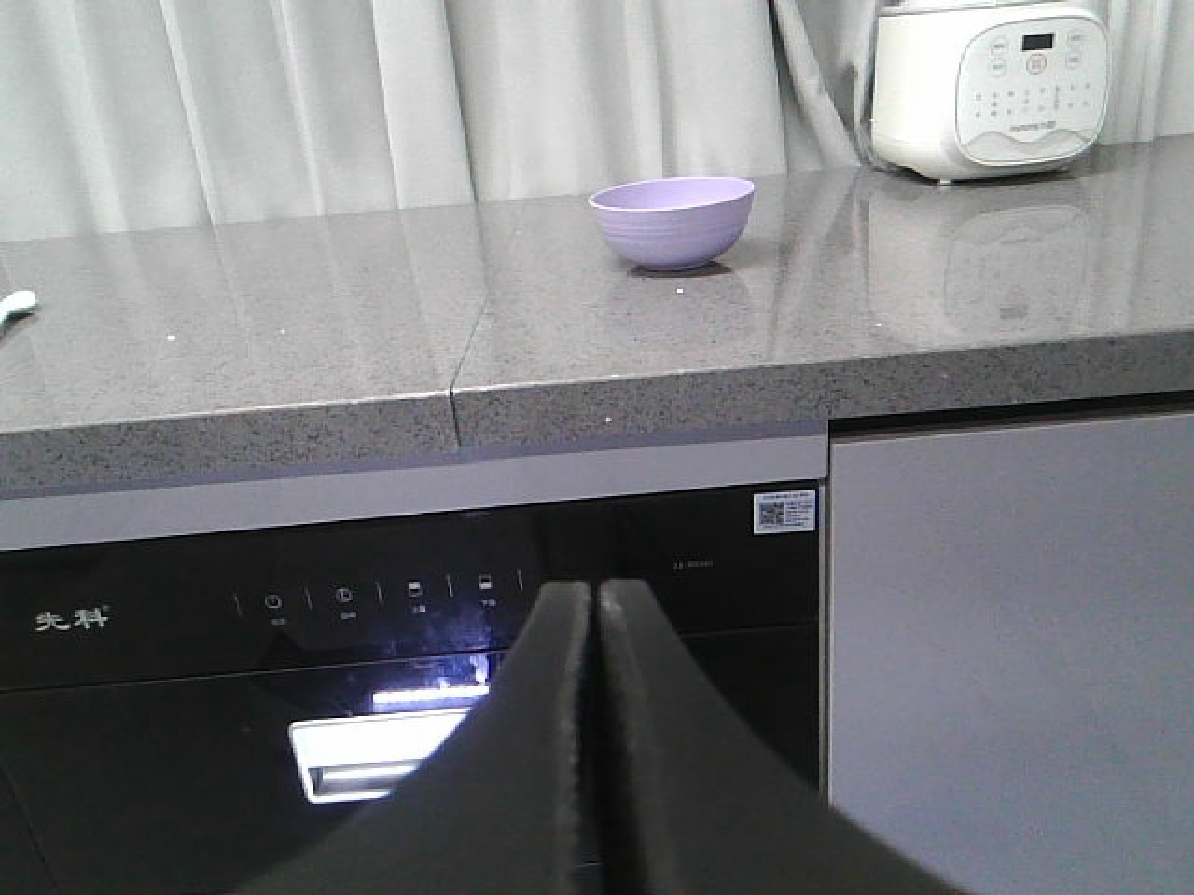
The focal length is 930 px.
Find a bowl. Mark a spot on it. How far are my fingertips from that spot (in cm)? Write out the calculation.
Where the fingertips would meet: pixel (596, 651), depth ≈ 12.0 cm
Bowl: pixel (670, 220), depth ≈ 69.3 cm
Forward = object depth - fingertip depth = 69.3 - 12.0 = 57.3 cm
Right of the fingertips ≈ 5.5 cm
Down from the fingertips ≈ -17.8 cm
Total distance = √(forward² + right² + down²) = √(57.3² + 5.5² + (-17.8)²) = 60.3 cm
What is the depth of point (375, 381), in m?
0.572
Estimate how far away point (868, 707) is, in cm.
66.1
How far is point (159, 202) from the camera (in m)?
1.144
